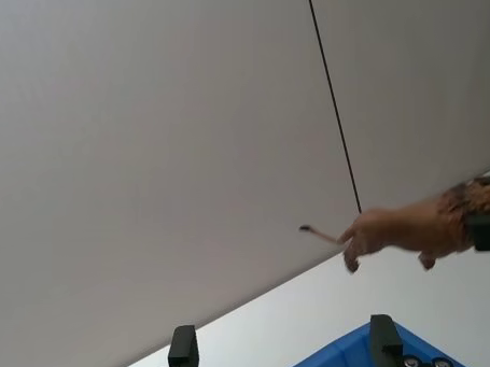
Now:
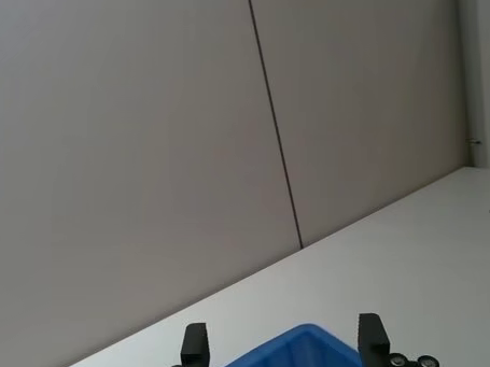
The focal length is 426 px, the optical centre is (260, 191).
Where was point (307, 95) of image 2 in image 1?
[368, 83]
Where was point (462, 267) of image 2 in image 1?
out of view
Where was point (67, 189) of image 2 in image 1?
[143, 191]
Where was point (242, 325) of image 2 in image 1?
[312, 316]
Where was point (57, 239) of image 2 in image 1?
[137, 237]
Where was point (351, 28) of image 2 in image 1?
[412, 10]
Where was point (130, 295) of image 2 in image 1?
[204, 287]
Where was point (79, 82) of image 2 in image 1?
[149, 88]
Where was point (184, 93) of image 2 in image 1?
[247, 91]
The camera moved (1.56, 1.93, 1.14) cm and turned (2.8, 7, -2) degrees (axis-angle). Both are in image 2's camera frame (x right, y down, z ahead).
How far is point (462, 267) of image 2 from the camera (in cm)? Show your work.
In image 1: out of view, so can't triangulate
Estimated depth ≈ 50.9 cm
